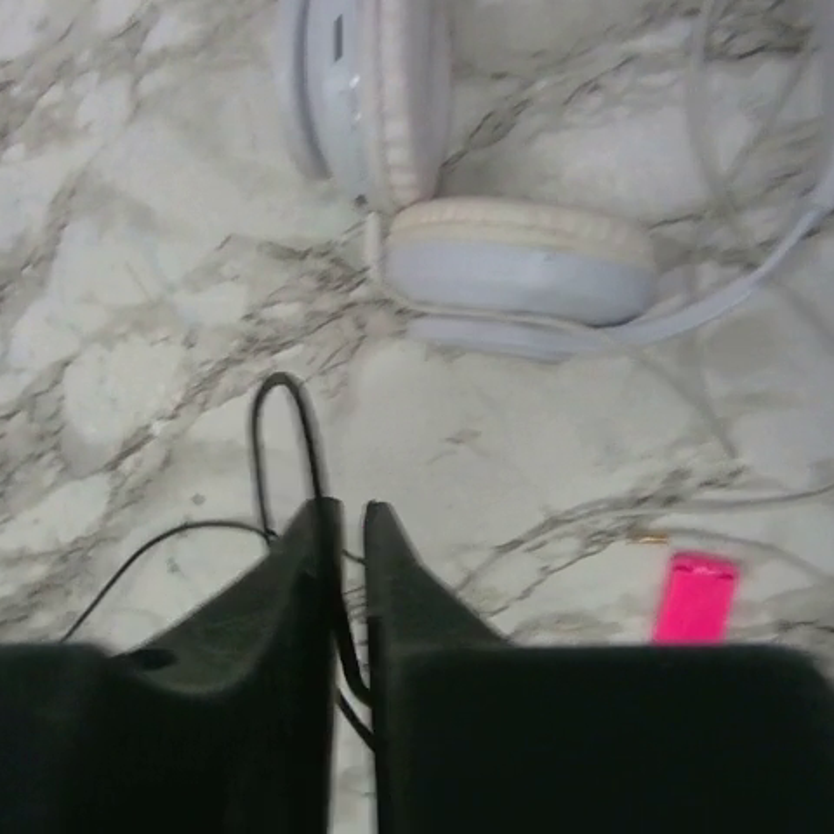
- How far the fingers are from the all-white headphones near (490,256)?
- about 0.110 meters
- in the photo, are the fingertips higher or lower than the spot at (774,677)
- higher
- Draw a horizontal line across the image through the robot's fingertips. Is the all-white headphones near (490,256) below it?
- no
